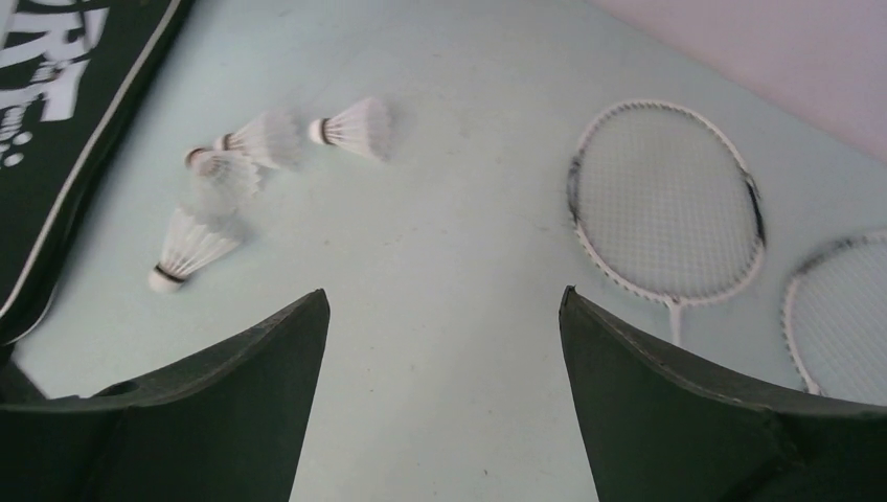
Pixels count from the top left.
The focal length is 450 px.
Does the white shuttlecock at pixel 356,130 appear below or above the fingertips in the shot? above
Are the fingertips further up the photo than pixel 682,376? yes
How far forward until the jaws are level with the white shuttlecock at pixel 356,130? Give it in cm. 28.2 centimetres
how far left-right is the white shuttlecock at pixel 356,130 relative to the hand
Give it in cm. left: 8.5 centimetres
